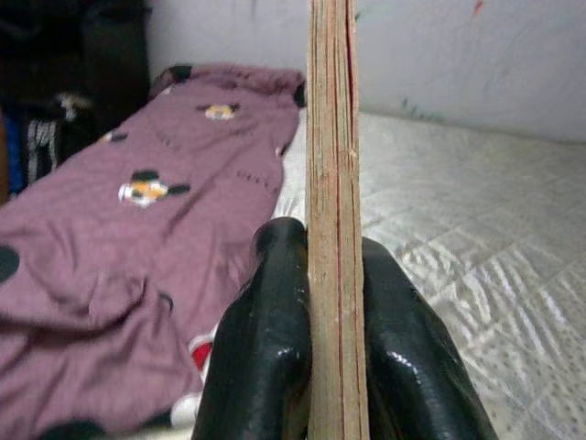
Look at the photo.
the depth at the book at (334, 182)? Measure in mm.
74 mm.
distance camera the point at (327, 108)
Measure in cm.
The camera is 8.3 cm from the point at (327, 108).
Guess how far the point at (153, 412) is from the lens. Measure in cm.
The point at (153, 412) sits about 38.5 cm away.
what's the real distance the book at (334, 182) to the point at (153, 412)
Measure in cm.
About 40.5 cm apart.
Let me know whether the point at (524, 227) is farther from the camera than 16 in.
Yes
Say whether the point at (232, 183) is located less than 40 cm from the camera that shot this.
No
